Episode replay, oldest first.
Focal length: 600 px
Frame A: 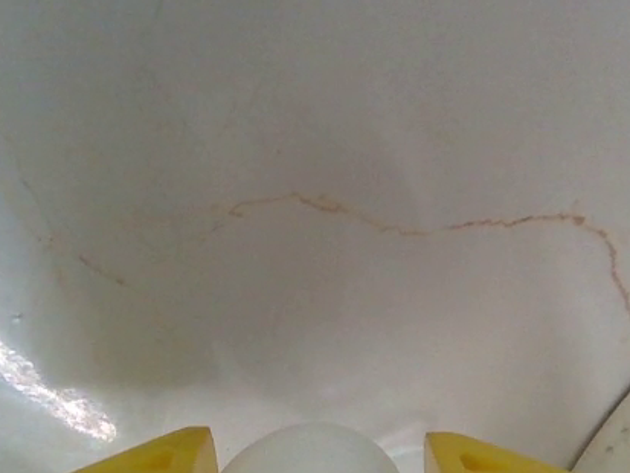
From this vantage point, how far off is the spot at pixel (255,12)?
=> about 7.1 centimeters
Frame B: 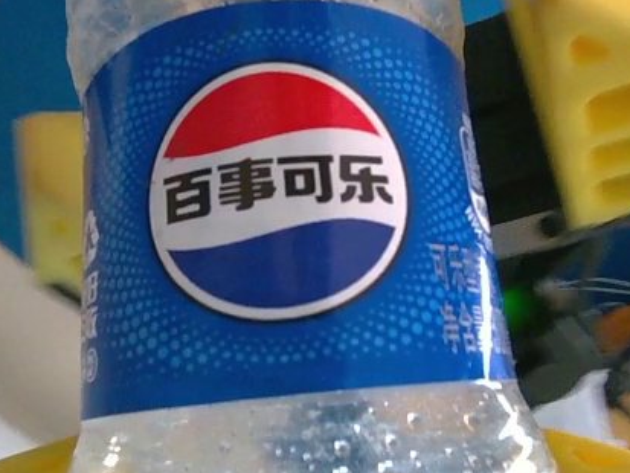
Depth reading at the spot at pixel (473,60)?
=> about 15.3 centimeters
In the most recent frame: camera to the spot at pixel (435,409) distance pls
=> about 6.9 centimeters
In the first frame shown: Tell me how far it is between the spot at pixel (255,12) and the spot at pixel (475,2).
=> about 3.0 centimeters
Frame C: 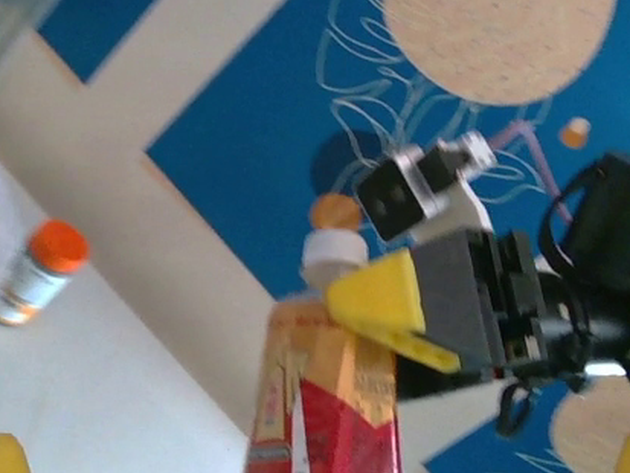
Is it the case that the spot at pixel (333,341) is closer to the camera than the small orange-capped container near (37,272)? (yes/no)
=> yes
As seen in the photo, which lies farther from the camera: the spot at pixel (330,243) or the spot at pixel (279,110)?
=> the spot at pixel (279,110)
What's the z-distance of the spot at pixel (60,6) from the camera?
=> about 74.5 centimeters
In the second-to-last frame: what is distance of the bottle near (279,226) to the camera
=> about 7.1 centimeters
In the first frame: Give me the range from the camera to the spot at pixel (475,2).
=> about 8.0 centimeters
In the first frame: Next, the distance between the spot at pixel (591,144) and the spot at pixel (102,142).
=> about 7.5 centimeters
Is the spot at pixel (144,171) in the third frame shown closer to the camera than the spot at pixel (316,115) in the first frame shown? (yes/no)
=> no
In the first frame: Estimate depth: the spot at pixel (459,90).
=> about 8.5 centimeters
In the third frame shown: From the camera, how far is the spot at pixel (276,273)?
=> about 75.9 centimeters
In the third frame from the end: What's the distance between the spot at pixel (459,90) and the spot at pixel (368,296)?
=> about 3.5 centimeters
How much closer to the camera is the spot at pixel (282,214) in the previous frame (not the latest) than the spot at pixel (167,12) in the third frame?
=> 64.7 centimeters
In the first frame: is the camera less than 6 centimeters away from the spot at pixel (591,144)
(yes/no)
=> no
